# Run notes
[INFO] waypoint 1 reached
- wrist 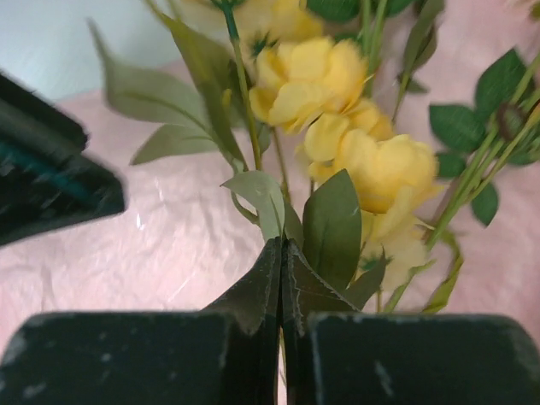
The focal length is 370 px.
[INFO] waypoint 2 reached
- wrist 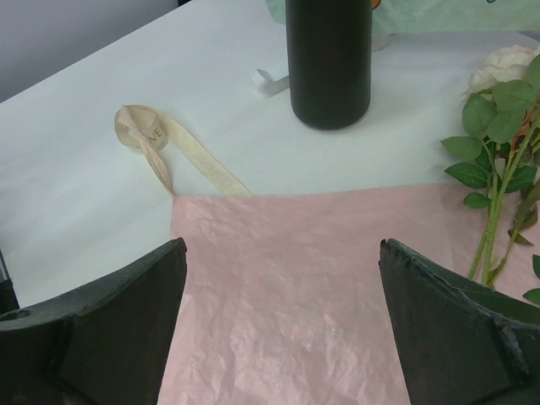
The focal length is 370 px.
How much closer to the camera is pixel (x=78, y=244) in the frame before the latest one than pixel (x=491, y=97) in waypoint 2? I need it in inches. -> 3.9 inches.
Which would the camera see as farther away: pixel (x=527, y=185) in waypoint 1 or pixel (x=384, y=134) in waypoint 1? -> Pixel (x=527, y=185) in waypoint 1.
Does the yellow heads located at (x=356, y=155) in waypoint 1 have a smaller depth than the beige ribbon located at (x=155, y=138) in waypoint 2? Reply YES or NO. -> YES.
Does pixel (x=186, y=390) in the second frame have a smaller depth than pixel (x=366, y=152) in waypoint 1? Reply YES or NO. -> NO.
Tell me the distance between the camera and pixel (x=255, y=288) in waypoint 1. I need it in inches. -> 3.7 inches.
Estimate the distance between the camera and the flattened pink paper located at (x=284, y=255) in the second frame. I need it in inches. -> 14.8 inches.
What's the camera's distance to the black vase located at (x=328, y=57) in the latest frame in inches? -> 14.8 inches.
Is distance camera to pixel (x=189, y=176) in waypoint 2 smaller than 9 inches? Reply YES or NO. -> NO.
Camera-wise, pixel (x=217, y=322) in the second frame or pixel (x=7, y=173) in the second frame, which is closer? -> Pixel (x=217, y=322) in the second frame.
